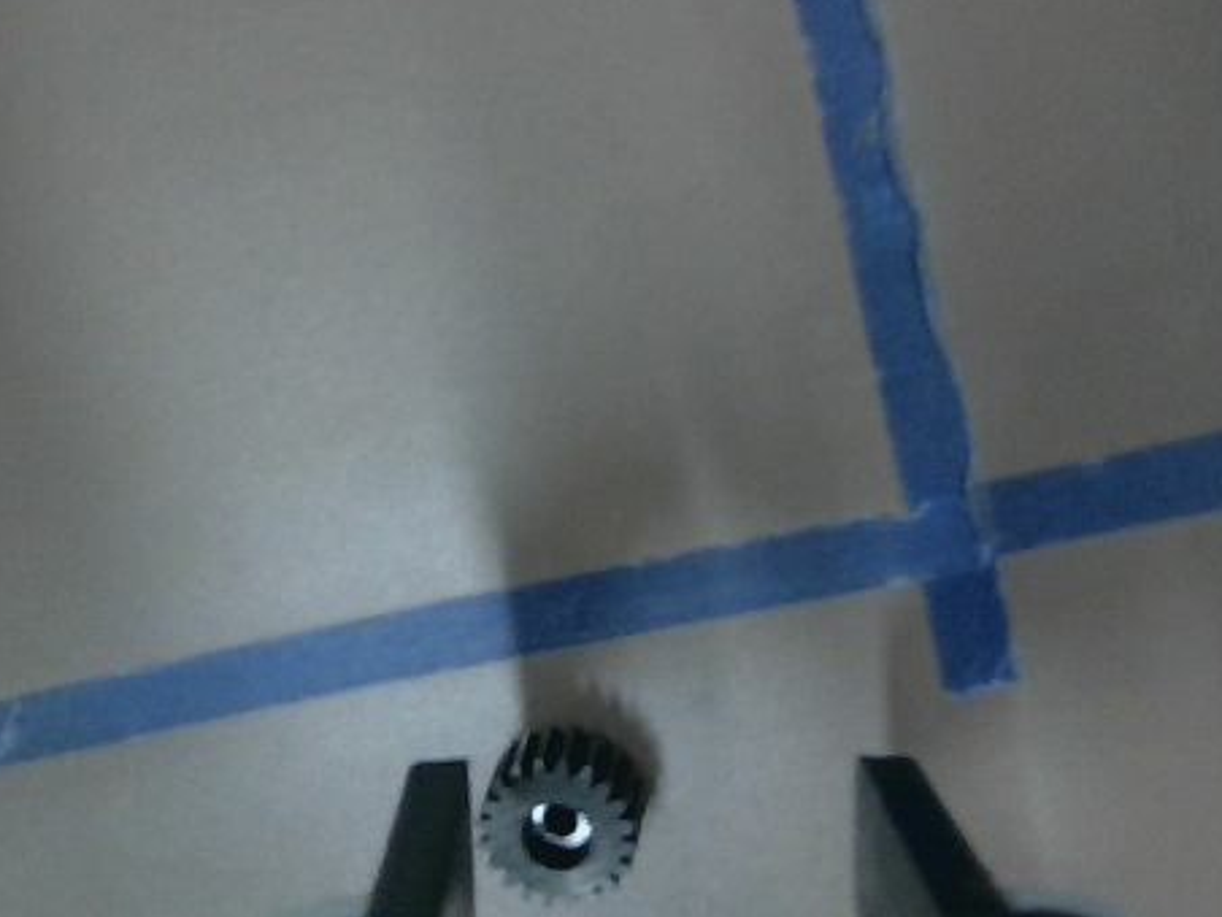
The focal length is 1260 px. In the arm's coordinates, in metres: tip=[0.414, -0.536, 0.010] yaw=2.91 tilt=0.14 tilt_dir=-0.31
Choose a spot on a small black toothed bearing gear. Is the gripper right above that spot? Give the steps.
Small black toothed bearing gear: at (566, 802)
Spot straight below the gripper: (668, 778)
Error right in the picture ≈ -0.012 m
Error up in the picture ≈ 0.000 m
Picture right, in the arm's axes = (cos(yaw), sin(yaw)) = (cos(2.91), sin(2.91)) = (-0.973, 0.230)
Picture up, in the arm's axes = (-sin(yaw), cos(yaw)) = (-0.230, -0.973)
Move = error right * picture right + error up * picture up = -0.012 * (-0.973, 0.230) + 0.000 * (-0.230, -0.973) = (0.012, -0.003) m
Goal = tip + move = (0.414, -0.536) + (0.012, -0.003) = (0.426, -0.539) m
Distance to move = sqrt(0.012^2 + (-0.003)^2) = 0.012 m
Lined up (within 0.02 m)? 0.012 < 0.02, so yes
